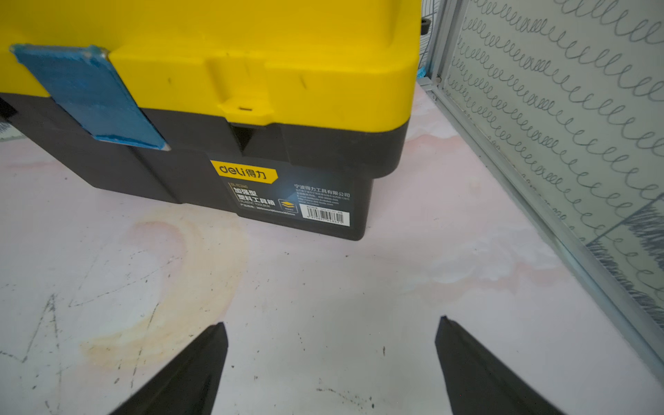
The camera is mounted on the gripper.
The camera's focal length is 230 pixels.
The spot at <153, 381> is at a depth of 0.065 meters.
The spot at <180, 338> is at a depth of 0.183 meters.
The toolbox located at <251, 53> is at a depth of 0.103 meters.
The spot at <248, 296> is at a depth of 0.199 meters.
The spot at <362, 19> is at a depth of 0.088 meters.
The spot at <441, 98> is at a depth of 0.401 meters.
